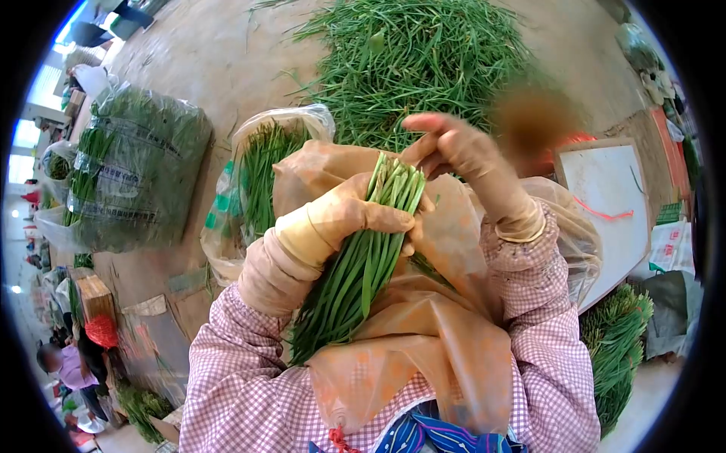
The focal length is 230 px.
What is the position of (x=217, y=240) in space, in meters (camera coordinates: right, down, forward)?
(-0.459, 0.037, 0.667)

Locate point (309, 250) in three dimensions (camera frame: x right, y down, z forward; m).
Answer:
(-0.046, 0.021, 0.225)

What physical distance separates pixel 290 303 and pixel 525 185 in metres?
0.40

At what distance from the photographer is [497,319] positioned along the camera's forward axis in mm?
299

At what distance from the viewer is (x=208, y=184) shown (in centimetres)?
75.9

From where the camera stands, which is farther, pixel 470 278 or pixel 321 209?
pixel 470 278

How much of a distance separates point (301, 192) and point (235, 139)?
1.862 ft

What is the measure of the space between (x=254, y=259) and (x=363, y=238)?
4.59 inches

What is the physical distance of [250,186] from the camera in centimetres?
72.6

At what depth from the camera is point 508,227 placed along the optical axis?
21.2cm

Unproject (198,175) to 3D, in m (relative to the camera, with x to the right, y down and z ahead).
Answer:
(-0.649, -0.221, 0.771)

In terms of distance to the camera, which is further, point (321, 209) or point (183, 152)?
point (183, 152)

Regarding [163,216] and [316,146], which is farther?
[163,216]

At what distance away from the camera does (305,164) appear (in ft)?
0.93

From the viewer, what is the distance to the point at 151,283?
829 mm

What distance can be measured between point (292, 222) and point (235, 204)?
0.61 metres

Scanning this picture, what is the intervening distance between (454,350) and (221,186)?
0.80 meters

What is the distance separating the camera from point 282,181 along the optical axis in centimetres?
29.4

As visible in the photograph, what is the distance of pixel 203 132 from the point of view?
680 mm

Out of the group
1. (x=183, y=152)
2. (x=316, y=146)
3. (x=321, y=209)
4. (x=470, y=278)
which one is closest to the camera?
(x=321, y=209)

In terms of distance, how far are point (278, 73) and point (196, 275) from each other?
0.88 metres

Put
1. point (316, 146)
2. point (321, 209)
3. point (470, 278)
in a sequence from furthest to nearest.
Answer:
point (470, 278) → point (316, 146) → point (321, 209)

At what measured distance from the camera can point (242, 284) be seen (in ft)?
0.78
